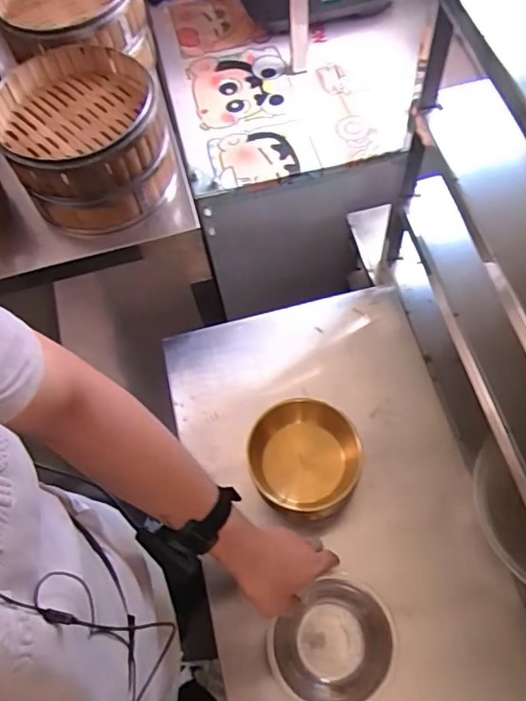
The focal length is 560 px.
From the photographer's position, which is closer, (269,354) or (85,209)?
(85,209)

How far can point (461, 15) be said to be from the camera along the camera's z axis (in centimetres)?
60.1

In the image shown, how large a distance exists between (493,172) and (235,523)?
1.985ft

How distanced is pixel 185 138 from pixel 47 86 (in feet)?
1.095

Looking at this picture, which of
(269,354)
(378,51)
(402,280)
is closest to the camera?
(269,354)

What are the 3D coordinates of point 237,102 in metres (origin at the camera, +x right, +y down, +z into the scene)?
(-0.048, -0.479, 1.097)

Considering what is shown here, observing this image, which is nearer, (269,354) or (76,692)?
(76,692)

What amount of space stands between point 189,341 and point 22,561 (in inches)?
26.24

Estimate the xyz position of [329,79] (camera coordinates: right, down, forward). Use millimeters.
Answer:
(132, -533, 1115)

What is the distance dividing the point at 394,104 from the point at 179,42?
49.6cm

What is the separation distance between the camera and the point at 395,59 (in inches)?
44.65

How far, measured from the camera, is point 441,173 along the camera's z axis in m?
0.824

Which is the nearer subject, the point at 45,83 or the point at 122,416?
the point at 122,416

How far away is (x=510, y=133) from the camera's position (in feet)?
2.562

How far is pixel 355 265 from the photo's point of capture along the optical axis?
118.8 cm

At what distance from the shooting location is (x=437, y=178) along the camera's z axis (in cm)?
83.7

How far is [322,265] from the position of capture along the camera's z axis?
1.183m

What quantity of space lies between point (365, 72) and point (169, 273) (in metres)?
0.591

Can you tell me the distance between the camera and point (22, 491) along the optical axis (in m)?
0.288

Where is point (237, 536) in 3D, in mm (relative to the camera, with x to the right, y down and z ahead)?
(-25, 184, 544)

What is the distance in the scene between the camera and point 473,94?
2.391ft

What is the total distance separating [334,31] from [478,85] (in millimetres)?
551

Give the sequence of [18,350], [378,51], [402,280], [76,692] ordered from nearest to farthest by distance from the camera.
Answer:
1. [76,692]
2. [18,350]
3. [402,280]
4. [378,51]
